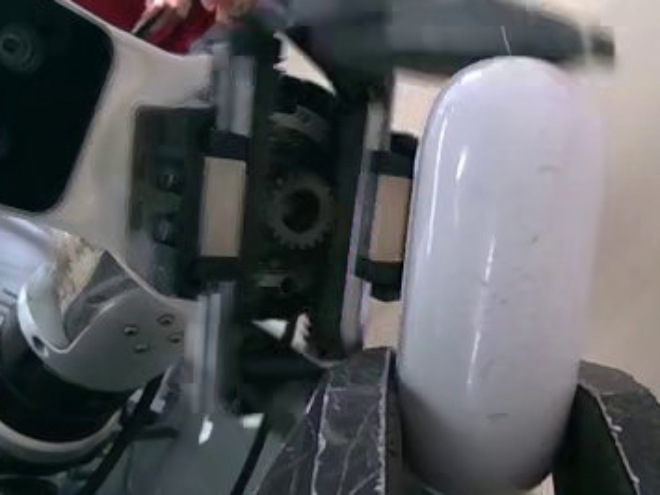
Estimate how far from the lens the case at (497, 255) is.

Looks like 7.5 cm.

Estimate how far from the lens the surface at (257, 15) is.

Looks like 14.7 cm.

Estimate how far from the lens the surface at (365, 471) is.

Looks like 6.5 cm.

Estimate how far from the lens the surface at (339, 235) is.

Looks like 15.7 cm.

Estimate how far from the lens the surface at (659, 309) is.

Looks like 18.9 cm.

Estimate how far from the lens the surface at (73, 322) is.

Looks like 25.7 cm.

